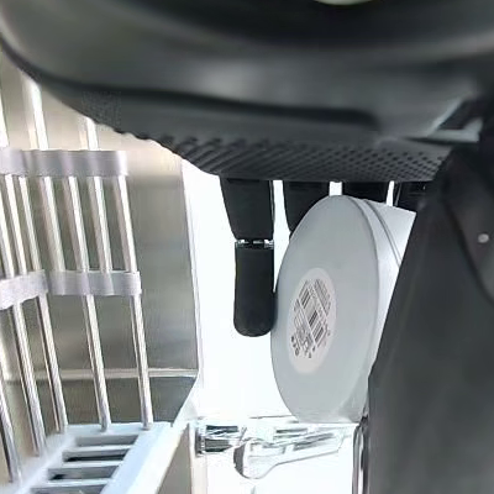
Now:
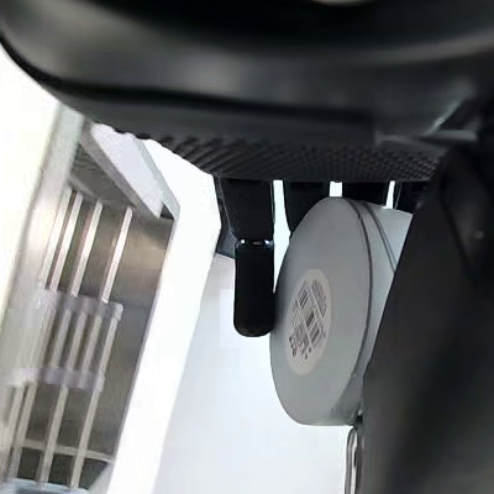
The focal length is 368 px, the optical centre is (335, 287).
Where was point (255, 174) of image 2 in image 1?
on the gripper
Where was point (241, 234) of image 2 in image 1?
on the gripper
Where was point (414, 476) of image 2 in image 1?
on the gripper
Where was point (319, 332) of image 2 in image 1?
moved
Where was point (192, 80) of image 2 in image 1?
on the gripper
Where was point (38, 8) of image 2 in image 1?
on the gripper
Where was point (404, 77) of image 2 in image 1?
on the gripper
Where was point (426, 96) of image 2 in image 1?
on the gripper
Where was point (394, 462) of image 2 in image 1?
on the gripper
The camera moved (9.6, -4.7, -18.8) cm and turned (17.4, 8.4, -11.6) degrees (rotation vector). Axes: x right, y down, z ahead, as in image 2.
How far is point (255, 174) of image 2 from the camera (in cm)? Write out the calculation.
Same point in image 1: it moves with the camera, so can't triangulate
Estimated depth ≈ 9.2 cm
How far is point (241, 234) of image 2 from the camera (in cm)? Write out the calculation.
Same point in image 1: it moves with the camera, so can't triangulate
Estimated depth ≈ 13.7 cm
